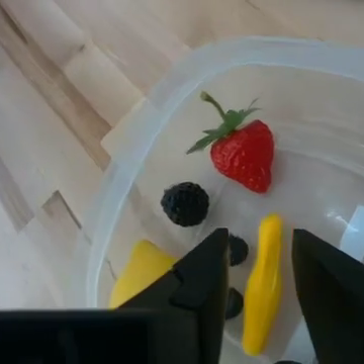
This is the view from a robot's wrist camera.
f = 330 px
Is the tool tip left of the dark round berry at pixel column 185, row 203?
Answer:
no
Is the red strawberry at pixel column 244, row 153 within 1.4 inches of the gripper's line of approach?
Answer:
yes
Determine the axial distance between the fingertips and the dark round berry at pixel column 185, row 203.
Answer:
approx. 4 centimeters
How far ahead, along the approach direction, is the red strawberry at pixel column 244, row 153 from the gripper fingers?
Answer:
approx. 4 centimeters
